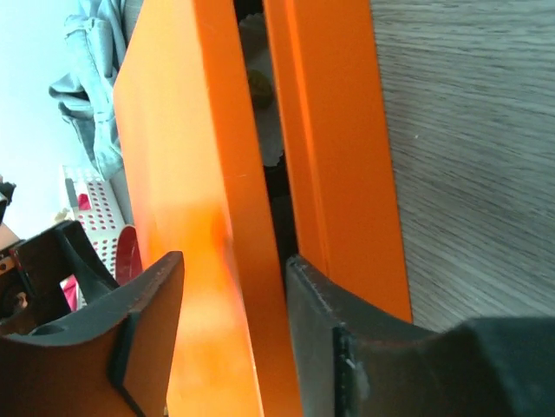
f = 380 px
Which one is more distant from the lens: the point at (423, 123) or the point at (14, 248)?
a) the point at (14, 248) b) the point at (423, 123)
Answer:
a
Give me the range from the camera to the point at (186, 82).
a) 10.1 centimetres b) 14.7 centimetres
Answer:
b
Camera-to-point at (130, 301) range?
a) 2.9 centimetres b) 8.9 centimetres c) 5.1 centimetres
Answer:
b
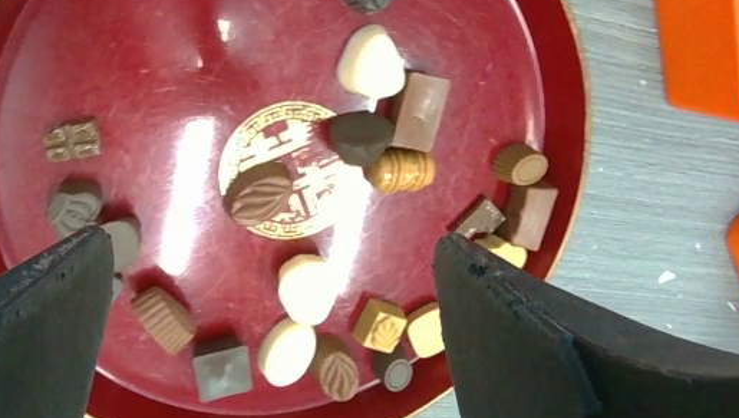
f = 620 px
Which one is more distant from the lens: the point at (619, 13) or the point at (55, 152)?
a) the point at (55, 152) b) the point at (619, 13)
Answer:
b
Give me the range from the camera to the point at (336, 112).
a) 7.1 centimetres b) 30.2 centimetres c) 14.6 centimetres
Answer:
b
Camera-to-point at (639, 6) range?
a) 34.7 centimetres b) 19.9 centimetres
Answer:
a
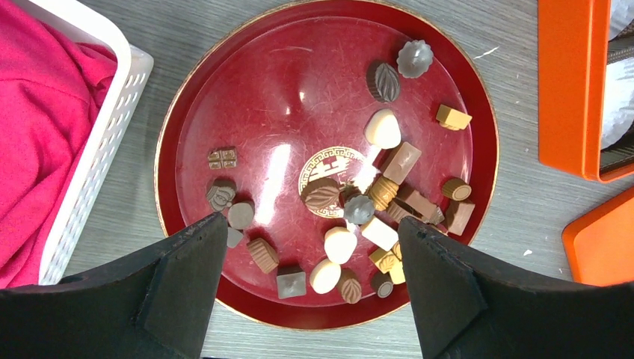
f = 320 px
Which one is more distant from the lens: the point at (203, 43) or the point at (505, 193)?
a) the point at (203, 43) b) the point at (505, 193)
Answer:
b
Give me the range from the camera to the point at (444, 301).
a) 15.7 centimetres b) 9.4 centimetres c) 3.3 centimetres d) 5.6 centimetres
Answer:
b
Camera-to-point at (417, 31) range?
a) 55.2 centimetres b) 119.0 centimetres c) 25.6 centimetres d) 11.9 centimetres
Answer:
c
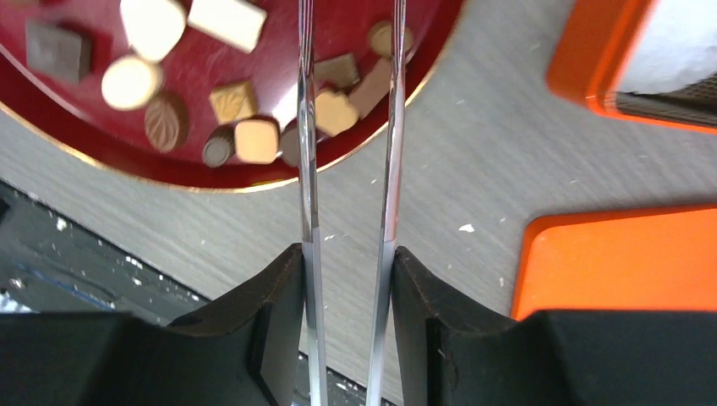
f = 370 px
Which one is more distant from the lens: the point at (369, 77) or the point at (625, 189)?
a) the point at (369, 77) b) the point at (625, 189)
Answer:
b
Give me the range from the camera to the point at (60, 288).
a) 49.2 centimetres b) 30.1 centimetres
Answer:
b
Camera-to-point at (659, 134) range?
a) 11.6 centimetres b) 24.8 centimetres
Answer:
b
